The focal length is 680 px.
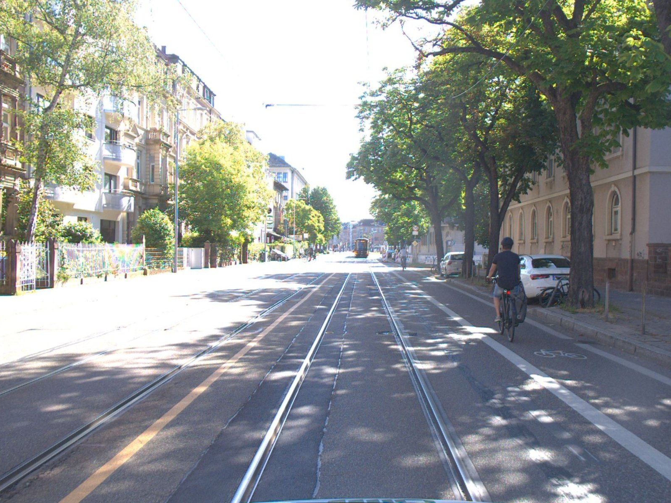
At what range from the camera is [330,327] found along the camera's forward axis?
45.0 ft

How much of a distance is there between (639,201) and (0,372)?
21.5 meters

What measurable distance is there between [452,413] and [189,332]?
282 inches

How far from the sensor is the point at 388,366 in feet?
29.6

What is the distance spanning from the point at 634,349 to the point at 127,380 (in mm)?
8272

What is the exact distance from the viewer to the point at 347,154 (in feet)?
154

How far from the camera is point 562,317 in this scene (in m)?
15.6

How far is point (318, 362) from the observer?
9.39m

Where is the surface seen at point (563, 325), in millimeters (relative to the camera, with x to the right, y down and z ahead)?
(5144, 1596, 15186)

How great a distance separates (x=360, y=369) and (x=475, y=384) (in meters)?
1.59

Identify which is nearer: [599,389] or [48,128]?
[599,389]

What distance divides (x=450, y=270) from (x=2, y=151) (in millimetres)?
23352

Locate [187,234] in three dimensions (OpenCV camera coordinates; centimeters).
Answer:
(-1266, -136, 5813)

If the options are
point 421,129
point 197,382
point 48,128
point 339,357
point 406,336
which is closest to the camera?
point 197,382

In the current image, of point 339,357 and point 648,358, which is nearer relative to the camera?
point 339,357

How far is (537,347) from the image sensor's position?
11321 mm

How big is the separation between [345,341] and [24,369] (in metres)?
4.97

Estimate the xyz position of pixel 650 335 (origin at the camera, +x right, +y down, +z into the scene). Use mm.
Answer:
(5713, 1450, 12194)

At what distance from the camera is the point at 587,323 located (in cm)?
1401

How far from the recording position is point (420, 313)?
54.9 ft

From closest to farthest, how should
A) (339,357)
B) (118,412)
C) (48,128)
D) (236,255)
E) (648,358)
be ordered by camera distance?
(118,412) → (339,357) → (648,358) → (48,128) → (236,255)

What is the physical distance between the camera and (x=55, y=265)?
74.6 feet

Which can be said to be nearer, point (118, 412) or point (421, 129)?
point (118, 412)
